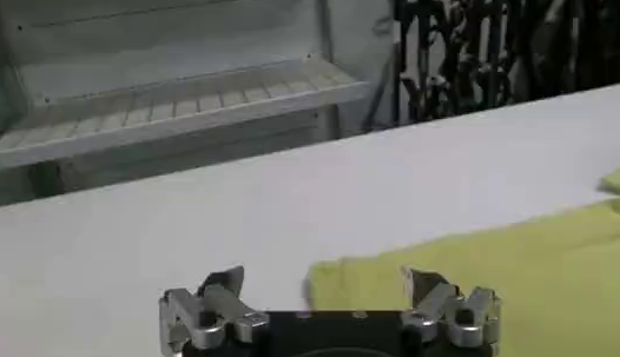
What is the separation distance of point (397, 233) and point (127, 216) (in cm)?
27.0

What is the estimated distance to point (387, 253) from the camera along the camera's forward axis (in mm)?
301

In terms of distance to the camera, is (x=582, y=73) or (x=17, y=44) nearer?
(x=17, y=44)

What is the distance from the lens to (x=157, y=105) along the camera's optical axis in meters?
0.984

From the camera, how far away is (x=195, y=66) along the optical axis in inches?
46.60

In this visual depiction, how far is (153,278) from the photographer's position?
12.02 inches

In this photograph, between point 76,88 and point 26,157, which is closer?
point 26,157

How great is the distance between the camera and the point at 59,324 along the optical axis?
0.270 meters

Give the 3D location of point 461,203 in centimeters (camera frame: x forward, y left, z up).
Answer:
(35.7, -13.8, -2.3)

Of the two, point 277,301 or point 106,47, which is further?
point 106,47

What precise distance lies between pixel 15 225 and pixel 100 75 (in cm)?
84.9

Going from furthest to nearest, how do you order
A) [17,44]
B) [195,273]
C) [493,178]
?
[17,44] > [493,178] > [195,273]

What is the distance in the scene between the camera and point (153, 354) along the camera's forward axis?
241mm

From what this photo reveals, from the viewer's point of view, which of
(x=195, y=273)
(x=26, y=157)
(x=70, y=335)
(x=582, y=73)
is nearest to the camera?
(x=70, y=335)

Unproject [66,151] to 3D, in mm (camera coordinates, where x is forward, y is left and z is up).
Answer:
(828, 530, 59)

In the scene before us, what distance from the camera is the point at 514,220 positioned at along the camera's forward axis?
32.4cm

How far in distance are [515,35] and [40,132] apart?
1435 millimetres

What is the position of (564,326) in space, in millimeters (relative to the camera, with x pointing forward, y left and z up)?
(226, -147, -86)

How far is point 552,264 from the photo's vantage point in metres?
0.272

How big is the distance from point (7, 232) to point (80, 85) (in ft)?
2.838

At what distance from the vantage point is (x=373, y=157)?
461mm

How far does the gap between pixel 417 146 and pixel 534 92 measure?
114.8cm

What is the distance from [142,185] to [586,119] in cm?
55.6
